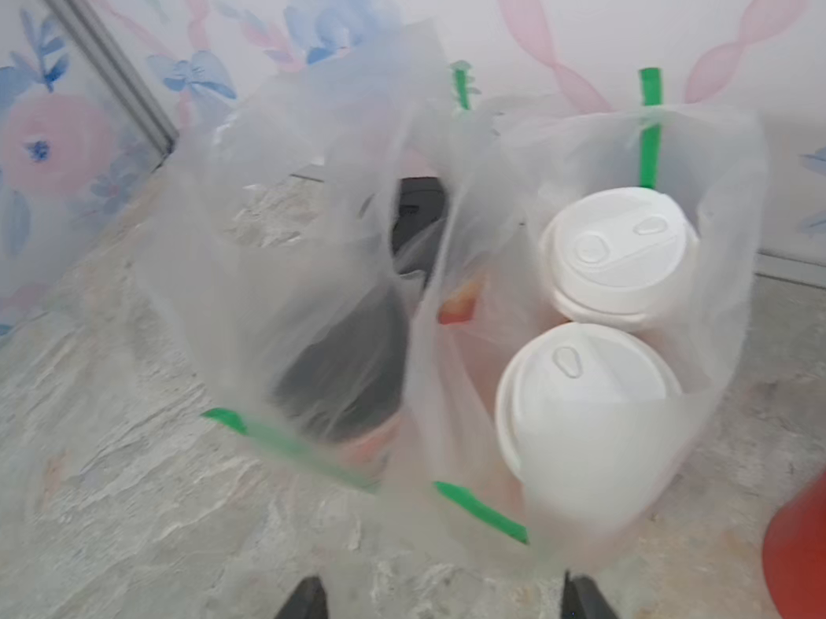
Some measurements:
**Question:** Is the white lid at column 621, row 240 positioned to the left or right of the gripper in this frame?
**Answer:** Right, no doubt.

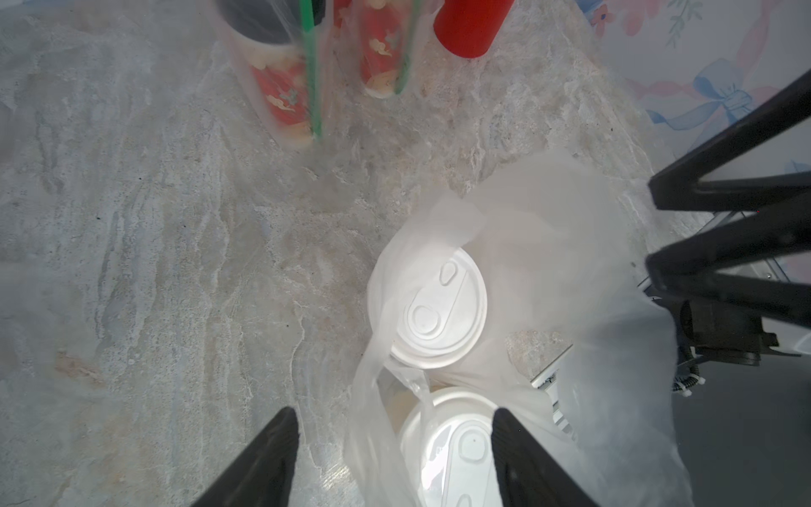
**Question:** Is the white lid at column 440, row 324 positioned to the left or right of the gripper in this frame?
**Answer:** Right, no doubt.

